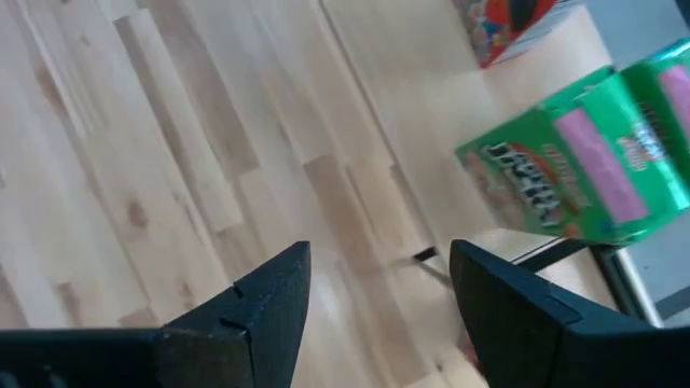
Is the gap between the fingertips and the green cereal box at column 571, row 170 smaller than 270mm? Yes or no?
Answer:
Yes.
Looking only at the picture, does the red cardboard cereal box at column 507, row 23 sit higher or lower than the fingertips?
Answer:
Higher.
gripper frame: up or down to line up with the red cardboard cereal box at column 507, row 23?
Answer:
Up.
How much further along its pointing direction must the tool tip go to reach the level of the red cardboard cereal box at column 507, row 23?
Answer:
0.155m.
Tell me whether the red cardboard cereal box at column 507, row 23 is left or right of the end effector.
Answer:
Right.
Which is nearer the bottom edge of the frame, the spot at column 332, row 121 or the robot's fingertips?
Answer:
The robot's fingertips.
